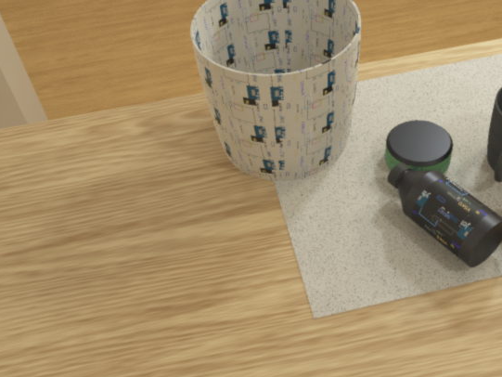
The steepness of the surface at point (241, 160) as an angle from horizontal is 82°.
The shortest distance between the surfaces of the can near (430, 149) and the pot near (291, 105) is 5 cm.
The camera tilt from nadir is 43°.
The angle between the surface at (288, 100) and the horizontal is 88°.
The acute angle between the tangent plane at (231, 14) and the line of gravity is 2°.
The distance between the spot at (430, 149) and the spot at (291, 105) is 20 cm.
